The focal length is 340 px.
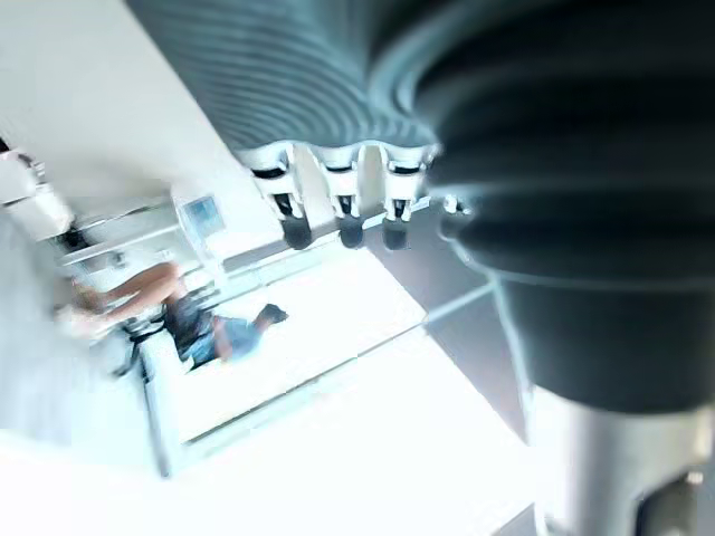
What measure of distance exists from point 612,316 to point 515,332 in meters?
0.019

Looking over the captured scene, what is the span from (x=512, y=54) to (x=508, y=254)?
3.4cm

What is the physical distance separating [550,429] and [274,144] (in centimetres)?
10.7

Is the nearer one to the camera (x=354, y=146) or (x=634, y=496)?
(x=634, y=496)

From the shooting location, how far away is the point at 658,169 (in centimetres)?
5.3

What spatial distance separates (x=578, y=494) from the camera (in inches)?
3.13

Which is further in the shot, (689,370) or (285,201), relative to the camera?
(285,201)

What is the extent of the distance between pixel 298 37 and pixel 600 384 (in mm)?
98

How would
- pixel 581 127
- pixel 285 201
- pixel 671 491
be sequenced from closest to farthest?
pixel 581 127 → pixel 671 491 → pixel 285 201

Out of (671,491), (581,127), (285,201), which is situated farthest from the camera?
(285,201)

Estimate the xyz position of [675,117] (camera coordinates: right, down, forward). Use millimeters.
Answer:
(47, -25, 52)

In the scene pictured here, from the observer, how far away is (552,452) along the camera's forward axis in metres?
0.083

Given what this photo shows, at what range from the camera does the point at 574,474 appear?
0.079 m

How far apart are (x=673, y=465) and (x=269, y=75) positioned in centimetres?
12.5

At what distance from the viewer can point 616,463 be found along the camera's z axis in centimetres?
7.3

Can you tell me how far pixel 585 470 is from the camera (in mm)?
77

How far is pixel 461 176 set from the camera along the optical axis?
68mm

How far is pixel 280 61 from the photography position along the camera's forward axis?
0.077 metres

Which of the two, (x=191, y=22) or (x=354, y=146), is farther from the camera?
(x=354, y=146)

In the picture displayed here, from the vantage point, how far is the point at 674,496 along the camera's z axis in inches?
3.25

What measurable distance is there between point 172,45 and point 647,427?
0.435ft

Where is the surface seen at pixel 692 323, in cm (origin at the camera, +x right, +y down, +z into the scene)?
(6.1, 0.8, 6.3)

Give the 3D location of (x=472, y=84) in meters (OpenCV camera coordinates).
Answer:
(0.019, -0.035, 0.061)
